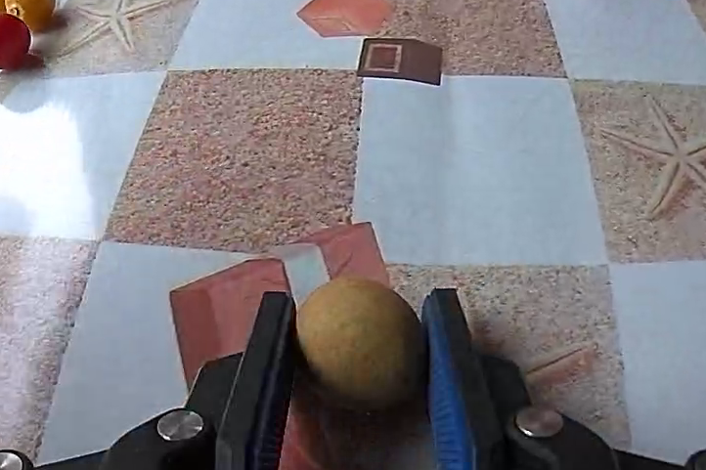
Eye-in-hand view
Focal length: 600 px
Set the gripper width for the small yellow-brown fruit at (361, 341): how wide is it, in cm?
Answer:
2
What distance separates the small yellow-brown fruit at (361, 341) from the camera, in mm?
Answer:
106
